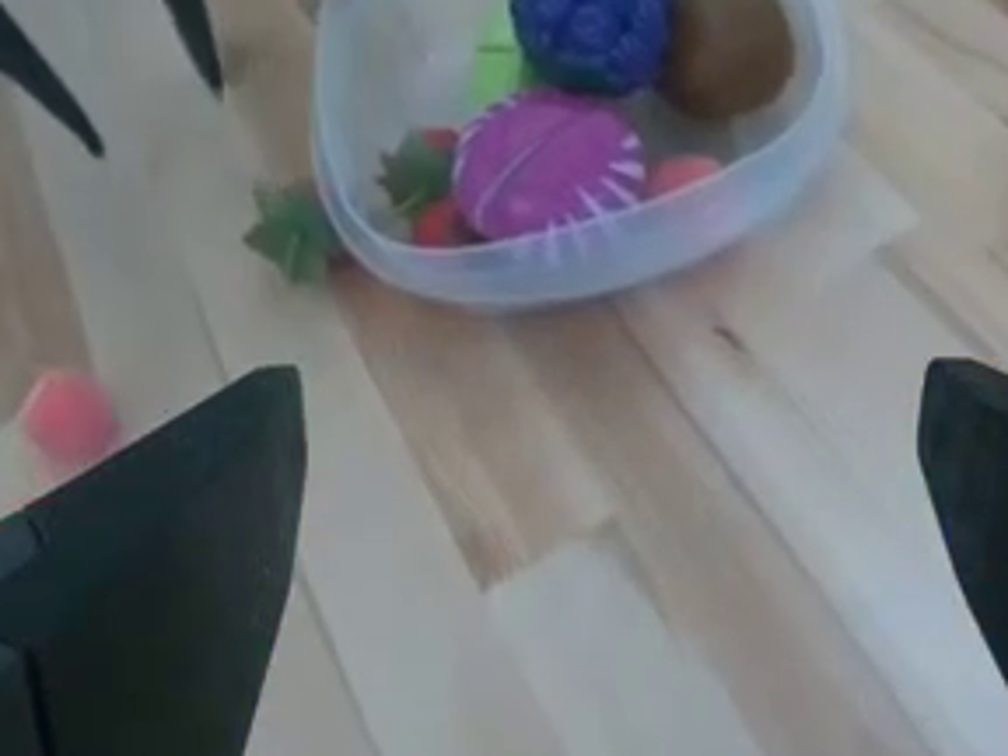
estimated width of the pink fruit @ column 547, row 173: 5.7cm
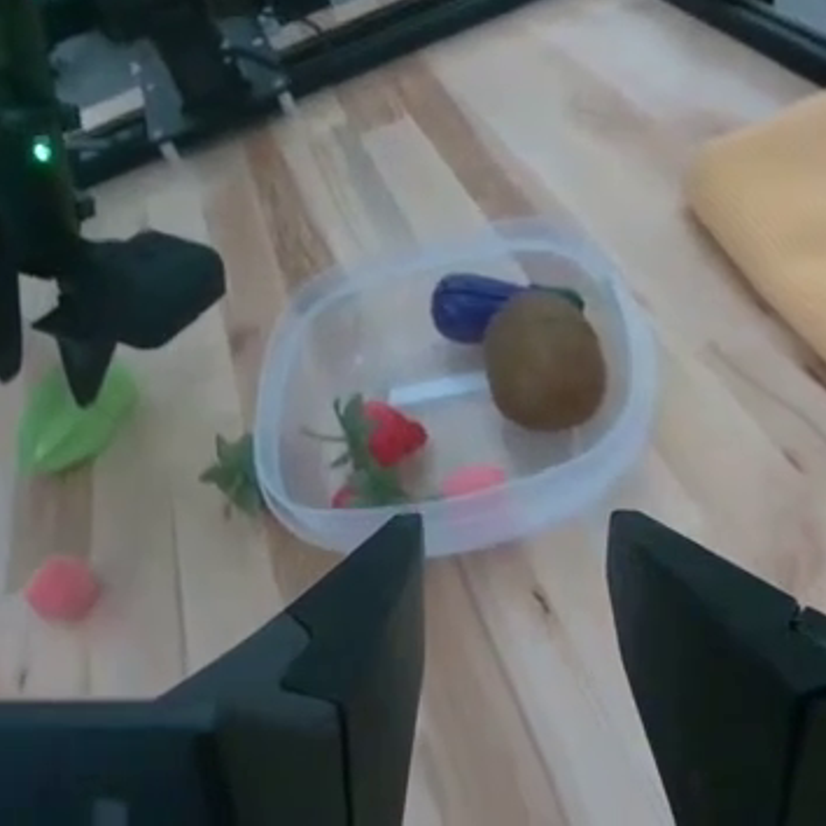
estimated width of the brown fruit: 4.9cm
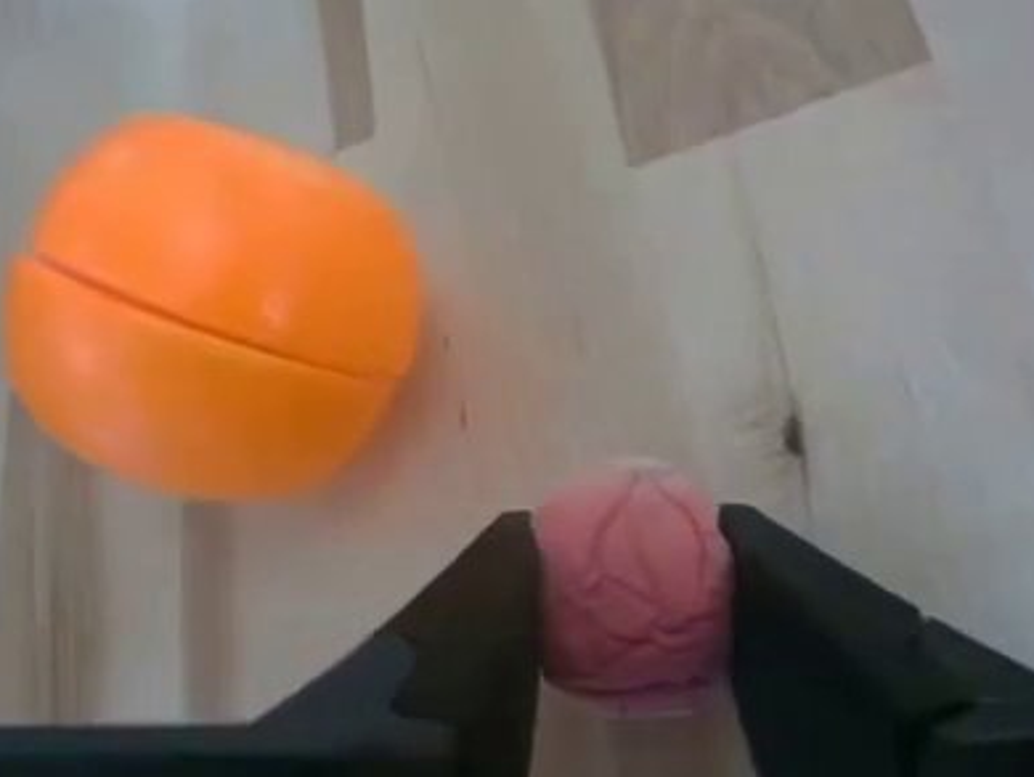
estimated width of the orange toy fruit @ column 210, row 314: 4.4cm
